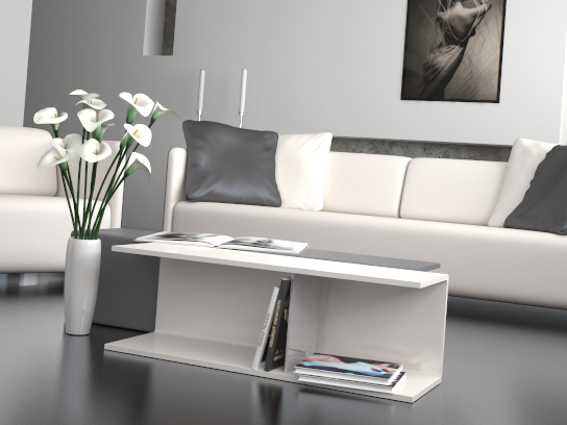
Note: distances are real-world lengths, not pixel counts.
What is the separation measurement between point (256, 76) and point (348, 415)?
5.40 metres

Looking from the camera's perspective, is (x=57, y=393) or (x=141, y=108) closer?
(x=57, y=393)

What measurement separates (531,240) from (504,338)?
695 mm

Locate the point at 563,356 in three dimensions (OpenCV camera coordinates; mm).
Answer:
(979, 503, 3236)

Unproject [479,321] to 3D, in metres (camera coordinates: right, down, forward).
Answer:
(0.83, 0.46, 3.92)

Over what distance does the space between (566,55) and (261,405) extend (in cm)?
480

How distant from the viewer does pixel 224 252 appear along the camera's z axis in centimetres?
284

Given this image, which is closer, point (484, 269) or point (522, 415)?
point (522, 415)

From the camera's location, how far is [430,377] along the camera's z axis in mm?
2667

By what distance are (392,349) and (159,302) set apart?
2.65 feet

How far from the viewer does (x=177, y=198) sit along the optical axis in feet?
16.0

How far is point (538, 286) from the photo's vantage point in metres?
4.07

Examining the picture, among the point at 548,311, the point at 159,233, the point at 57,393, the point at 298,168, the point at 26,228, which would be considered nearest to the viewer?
the point at 57,393

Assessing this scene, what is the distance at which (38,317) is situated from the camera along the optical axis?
3.28 m

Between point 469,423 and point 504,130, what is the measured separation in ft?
14.9

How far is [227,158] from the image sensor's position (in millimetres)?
4966

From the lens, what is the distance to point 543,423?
231cm

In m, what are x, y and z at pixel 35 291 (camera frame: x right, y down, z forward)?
(-1.04, 0.33, 3.89)

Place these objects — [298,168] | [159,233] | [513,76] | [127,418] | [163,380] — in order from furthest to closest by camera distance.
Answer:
[513,76]
[298,168]
[159,233]
[163,380]
[127,418]

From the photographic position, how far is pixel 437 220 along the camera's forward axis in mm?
4835

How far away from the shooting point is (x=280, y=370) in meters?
2.62

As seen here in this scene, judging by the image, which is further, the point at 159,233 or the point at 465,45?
the point at 465,45

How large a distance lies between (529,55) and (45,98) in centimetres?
440
